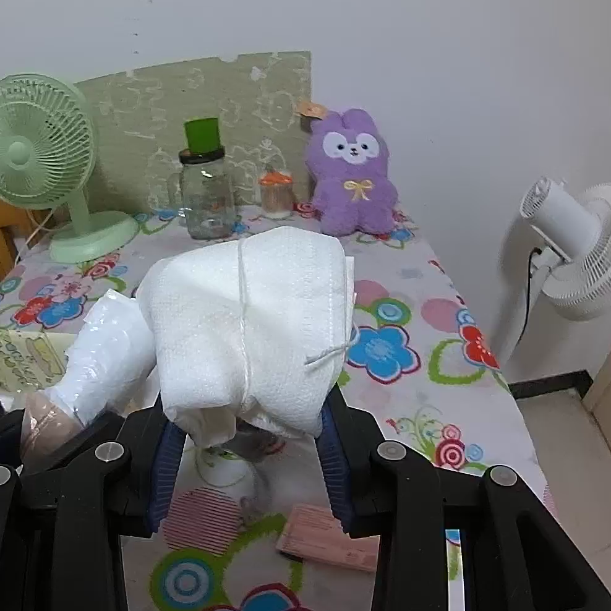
* **the white fan located at [577, 264] camera range:** 512 millimeters
* **more remote of the purple plush located at [346, 150] and the green desk fan located at [30, 136]:** the purple plush
* **the white towel located at [250, 321] depth value:** 101 millimeters
* **the white towel located at [250, 321]_width:** 57 millimeters
